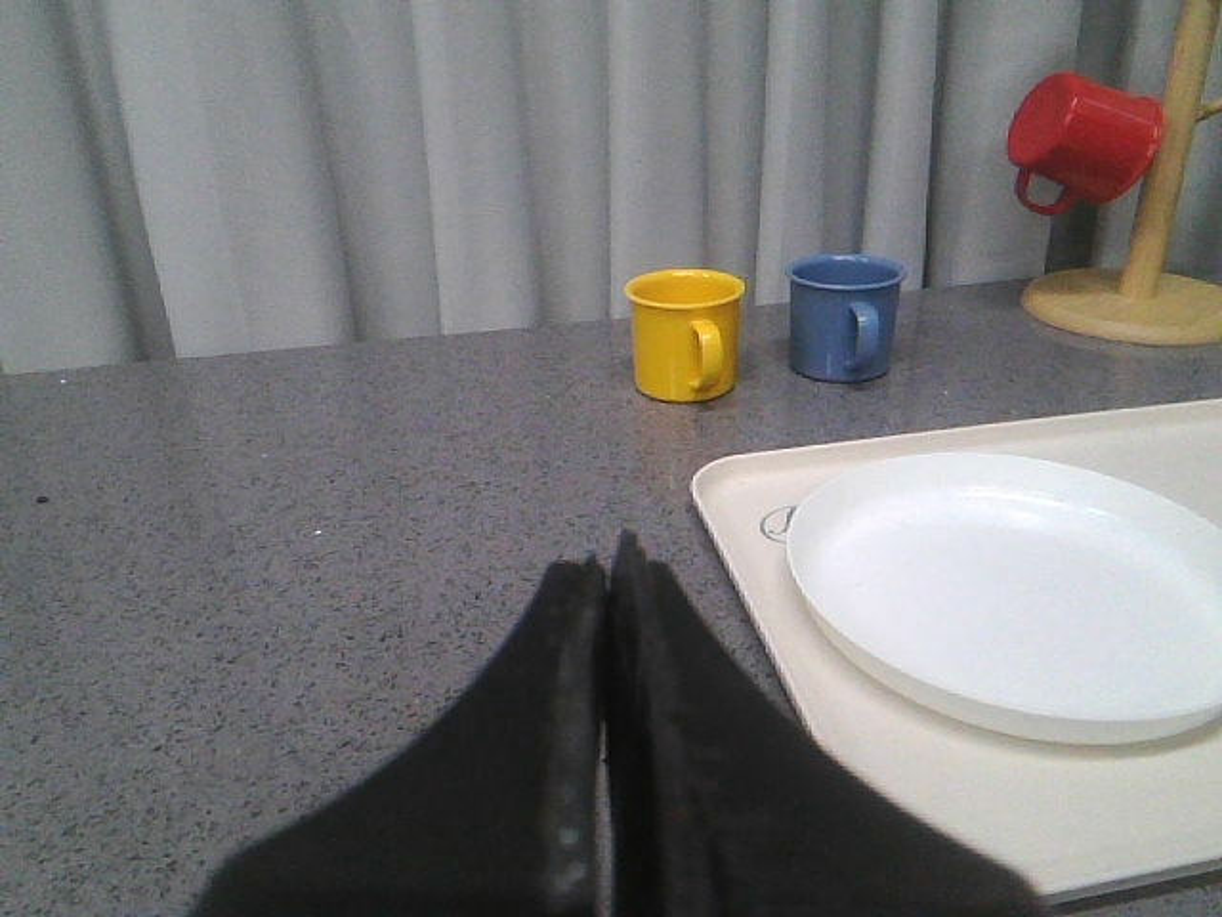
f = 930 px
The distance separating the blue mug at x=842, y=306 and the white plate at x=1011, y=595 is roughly 24.2 cm.
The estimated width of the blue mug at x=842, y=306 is 6.6 cm.
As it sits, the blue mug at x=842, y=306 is 6.6 cm tall.
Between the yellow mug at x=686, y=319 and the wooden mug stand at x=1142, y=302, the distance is 36.8 cm.
